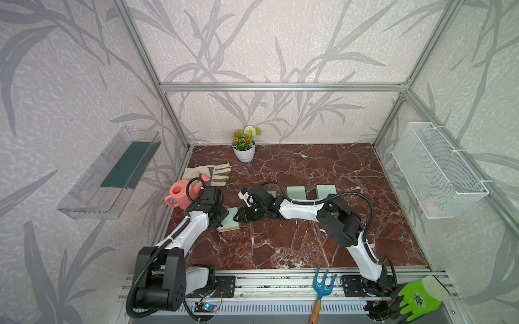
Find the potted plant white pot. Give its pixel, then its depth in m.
(243, 142), 1.024 m
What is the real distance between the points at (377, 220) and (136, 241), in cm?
106.3
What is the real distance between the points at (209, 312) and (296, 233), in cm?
43.4
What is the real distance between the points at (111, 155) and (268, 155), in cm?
72.9
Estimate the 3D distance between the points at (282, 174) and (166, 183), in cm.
61.6
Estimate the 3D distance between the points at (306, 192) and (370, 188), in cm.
34.3
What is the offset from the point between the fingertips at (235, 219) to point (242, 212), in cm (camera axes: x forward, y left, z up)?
-7.2, -4.1, 5.0
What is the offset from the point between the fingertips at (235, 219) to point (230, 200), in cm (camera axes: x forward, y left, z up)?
11.6, 4.5, 6.2
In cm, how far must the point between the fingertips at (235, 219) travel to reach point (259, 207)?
16.0
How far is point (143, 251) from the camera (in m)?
0.43
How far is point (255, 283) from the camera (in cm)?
76.6
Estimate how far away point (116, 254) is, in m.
0.73
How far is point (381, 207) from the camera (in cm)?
96.9
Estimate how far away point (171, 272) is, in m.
0.41
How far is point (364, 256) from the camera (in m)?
0.59
